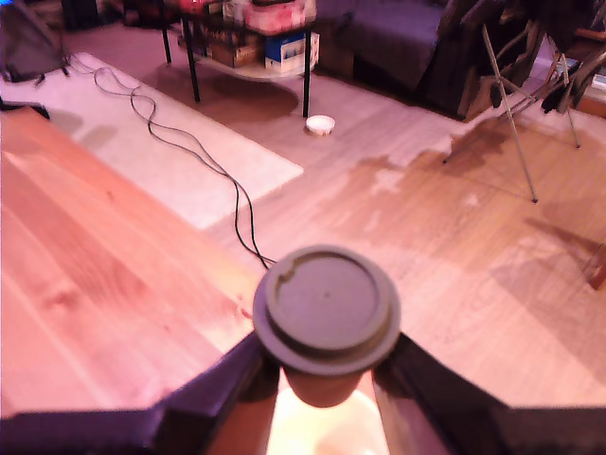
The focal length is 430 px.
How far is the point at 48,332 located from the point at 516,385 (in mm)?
1138

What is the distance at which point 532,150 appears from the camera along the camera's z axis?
2070 millimetres

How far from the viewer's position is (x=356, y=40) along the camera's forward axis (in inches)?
93.72

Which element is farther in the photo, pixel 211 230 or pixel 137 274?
pixel 211 230

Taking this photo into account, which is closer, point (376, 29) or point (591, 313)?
point (591, 313)

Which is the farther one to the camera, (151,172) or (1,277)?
(151,172)

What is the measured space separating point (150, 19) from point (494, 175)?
264.5 cm

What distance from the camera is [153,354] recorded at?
367 millimetres

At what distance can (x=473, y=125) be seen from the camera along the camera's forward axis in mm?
2230

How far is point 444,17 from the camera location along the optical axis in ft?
7.08

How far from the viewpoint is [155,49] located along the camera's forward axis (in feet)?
9.30

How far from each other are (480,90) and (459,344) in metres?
1.49

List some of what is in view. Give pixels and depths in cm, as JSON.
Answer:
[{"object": "coffee capsule", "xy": [327, 311], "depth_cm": 9.8}]

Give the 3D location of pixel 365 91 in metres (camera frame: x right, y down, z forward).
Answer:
(0.344, -0.813, 2.494)

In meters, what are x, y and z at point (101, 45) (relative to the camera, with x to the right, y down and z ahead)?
(-1.358, -1.232, 2.860)

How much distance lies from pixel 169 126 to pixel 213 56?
0.42m

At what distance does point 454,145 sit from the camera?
81.62 inches

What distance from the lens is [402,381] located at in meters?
0.09
